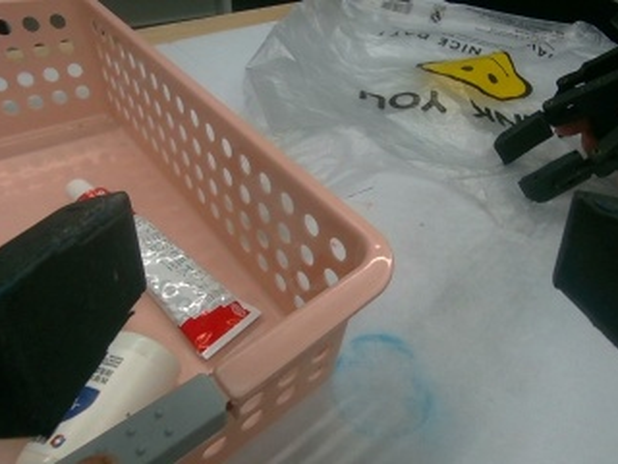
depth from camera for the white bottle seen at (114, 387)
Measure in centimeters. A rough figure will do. approximately 15cm
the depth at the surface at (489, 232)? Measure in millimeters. approximately 258mm
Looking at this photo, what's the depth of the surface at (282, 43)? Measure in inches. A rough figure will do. approximately 17in
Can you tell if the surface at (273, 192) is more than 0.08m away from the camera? yes
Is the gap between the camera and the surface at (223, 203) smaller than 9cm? no
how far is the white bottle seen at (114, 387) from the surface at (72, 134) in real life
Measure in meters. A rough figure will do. approximately 0.22m
